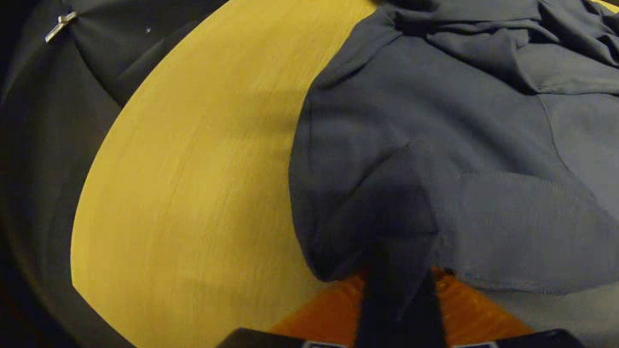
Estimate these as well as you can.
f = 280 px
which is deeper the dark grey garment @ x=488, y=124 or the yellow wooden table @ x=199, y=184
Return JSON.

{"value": "yellow wooden table"}

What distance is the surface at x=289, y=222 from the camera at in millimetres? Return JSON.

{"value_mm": 175}

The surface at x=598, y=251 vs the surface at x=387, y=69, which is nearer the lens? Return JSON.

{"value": "surface at x=598, y=251"}

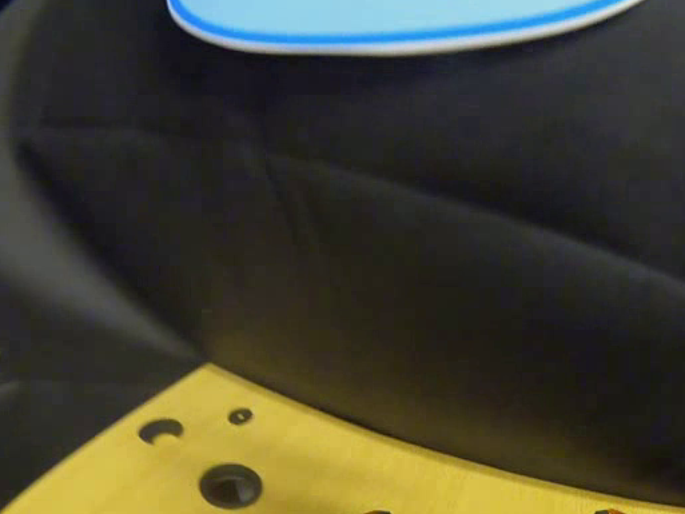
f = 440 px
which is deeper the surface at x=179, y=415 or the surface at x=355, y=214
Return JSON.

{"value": "surface at x=179, y=415"}

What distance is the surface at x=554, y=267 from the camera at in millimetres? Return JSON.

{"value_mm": 196}

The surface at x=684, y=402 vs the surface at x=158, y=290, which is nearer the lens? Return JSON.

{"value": "surface at x=684, y=402"}

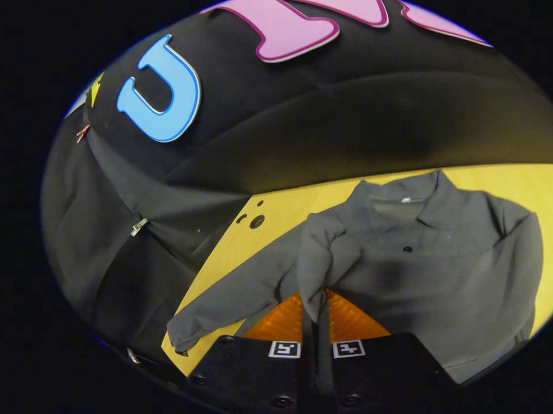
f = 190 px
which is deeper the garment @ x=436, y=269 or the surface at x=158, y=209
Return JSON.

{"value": "surface at x=158, y=209"}

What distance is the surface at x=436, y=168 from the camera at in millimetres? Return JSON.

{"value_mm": 272}

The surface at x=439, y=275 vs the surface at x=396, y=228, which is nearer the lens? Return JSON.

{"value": "surface at x=439, y=275"}

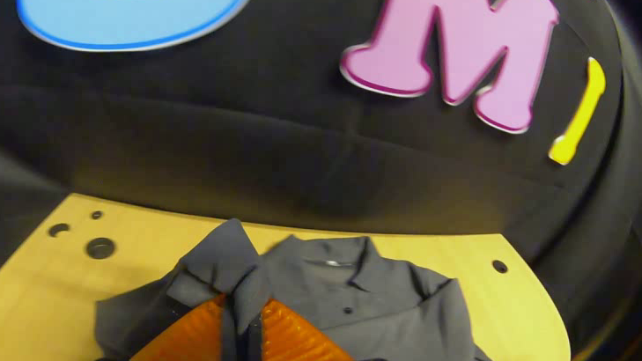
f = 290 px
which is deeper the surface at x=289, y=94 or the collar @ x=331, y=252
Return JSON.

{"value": "collar @ x=331, y=252"}

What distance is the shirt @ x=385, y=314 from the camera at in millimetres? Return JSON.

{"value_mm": 416}

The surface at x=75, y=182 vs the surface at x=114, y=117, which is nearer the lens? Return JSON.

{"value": "surface at x=114, y=117"}

